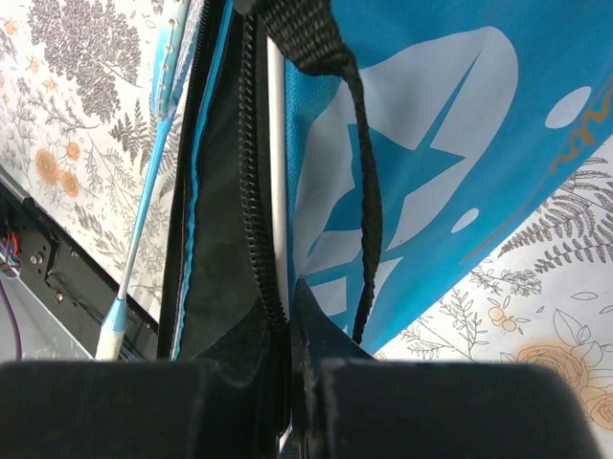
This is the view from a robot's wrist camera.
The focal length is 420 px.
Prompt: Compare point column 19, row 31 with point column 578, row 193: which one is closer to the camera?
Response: point column 578, row 193

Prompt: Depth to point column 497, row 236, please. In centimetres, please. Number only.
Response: 25.9

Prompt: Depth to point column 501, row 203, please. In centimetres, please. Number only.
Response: 25.3

